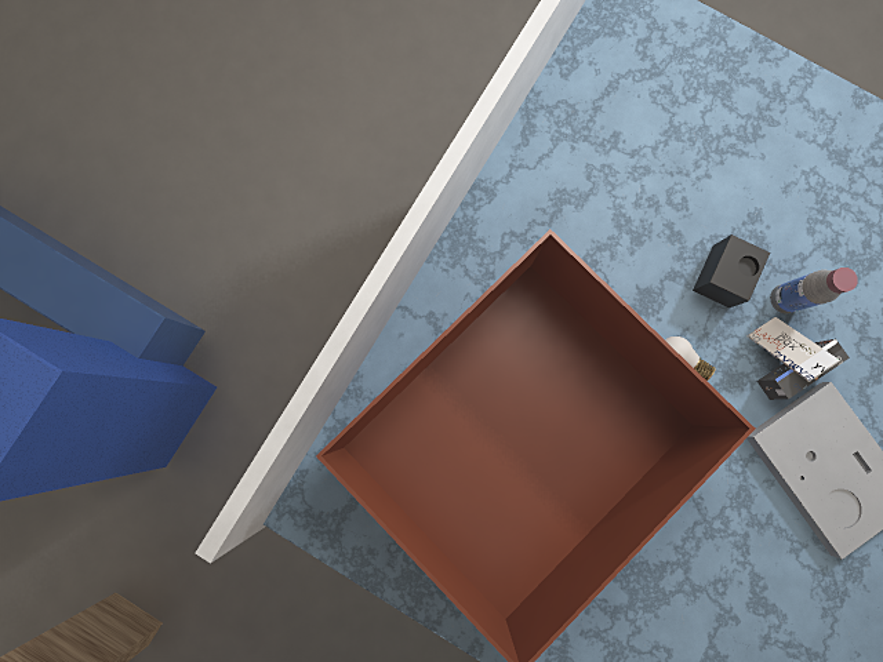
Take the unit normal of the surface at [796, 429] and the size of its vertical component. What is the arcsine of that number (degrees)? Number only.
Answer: 90
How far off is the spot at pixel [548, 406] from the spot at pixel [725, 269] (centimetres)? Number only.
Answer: 29.8
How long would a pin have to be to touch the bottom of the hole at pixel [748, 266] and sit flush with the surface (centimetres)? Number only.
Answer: 1.0
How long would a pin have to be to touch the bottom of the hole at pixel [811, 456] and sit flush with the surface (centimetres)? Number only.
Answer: 0.8
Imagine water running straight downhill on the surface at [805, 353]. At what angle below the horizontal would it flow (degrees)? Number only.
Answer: 40
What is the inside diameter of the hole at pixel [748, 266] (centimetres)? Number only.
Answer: 2.9
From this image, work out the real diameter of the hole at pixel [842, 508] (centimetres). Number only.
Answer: 5.1
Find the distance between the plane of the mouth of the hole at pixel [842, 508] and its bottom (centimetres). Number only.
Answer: 0.4
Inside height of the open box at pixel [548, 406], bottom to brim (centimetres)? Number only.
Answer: 16.2
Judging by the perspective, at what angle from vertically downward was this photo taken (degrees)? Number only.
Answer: 7
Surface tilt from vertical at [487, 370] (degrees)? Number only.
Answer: 90
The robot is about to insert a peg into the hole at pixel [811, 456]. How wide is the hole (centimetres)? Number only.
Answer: 1.4
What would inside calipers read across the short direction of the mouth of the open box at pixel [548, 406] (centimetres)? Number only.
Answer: 31.4
